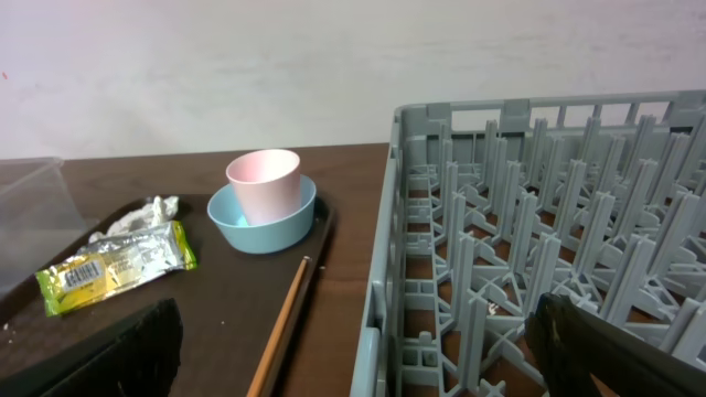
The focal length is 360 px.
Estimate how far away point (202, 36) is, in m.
0.56
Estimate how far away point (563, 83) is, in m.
0.54
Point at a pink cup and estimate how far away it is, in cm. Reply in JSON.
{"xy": [270, 182], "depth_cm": 34.0}
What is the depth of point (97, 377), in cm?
6.6
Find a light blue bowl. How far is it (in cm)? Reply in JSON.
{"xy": [263, 238], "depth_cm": 36.0}
